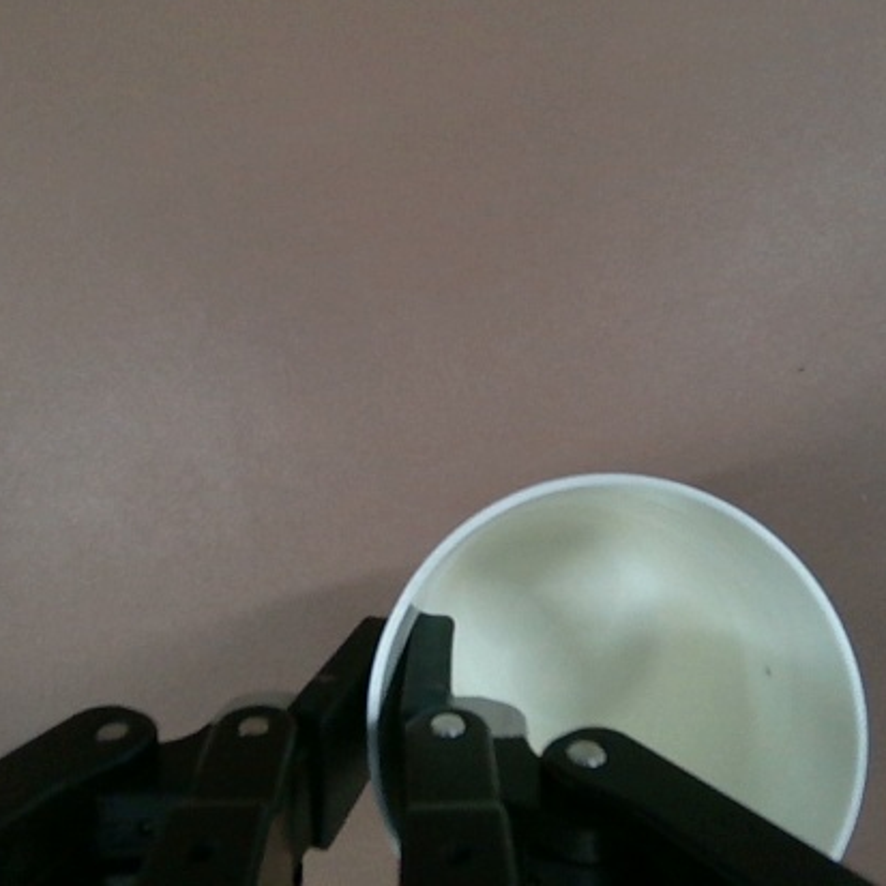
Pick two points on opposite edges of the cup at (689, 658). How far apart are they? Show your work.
Actual span ≈ 7.9 cm
Edge pixels: (393, 609), (860, 687)
Apparent span = sqrt((860 - 393)^2 + (687 - 609)^2) = 473 px
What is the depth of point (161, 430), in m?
0.295
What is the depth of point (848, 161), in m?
0.300
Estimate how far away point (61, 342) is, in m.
0.299
